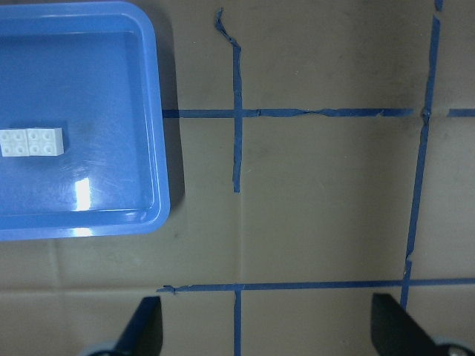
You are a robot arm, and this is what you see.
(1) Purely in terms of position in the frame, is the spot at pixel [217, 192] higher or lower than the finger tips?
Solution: higher
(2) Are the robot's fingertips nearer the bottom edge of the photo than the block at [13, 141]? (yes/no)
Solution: yes
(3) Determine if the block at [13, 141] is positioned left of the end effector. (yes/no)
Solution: yes
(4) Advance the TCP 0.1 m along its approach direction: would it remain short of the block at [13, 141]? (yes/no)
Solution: yes
